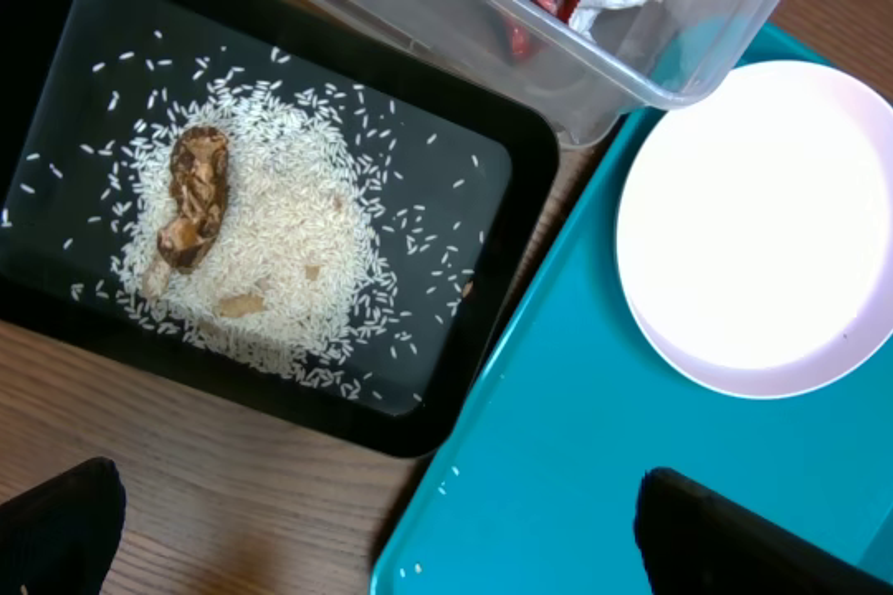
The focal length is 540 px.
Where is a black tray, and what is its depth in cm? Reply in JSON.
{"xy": [0, 270], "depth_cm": 28.3}
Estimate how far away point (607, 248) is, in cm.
30.9
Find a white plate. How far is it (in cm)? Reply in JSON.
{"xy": [764, 225], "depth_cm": 31.1}
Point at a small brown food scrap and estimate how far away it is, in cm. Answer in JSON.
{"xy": [238, 306], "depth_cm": 29.2}
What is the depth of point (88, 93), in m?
0.277
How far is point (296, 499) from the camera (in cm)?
31.3
